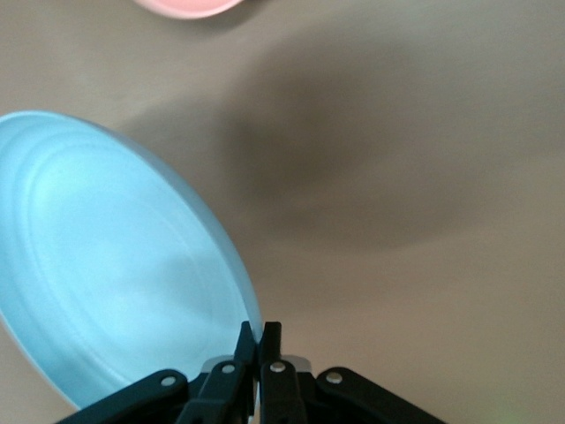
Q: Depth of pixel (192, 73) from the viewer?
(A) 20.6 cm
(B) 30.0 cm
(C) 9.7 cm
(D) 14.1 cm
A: (B) 30.0 cm
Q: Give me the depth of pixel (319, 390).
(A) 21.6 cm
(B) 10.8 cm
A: (B) 10.8 cm
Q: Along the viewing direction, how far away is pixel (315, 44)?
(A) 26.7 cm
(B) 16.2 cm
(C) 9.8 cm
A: (A) 26.7 cm
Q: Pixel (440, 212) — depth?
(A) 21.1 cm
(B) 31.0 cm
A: (B) 31.0 cm
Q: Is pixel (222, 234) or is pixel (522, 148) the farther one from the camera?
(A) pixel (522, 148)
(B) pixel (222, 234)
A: (A) pixel (522, 148)
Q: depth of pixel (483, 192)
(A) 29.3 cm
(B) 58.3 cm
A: (A) 29.3 cm
